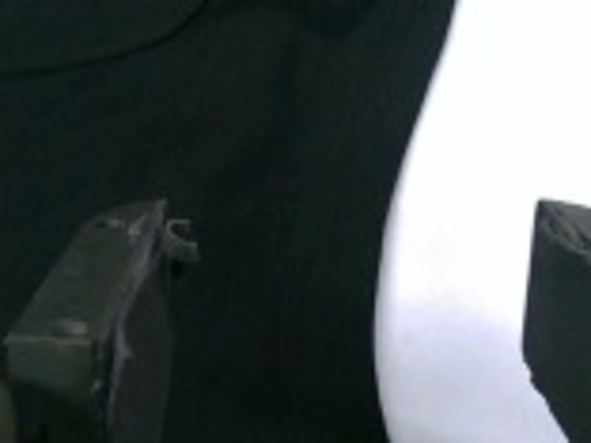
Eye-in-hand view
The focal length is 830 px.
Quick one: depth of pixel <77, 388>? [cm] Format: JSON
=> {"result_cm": 7.0}
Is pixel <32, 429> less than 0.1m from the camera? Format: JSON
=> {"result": true}
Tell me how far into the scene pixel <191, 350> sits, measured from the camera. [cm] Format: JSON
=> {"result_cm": 14.3}
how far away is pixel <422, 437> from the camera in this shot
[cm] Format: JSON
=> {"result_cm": 13.6}
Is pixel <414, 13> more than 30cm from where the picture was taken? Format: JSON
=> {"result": false}
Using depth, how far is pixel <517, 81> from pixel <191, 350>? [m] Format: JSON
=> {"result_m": 0.086}
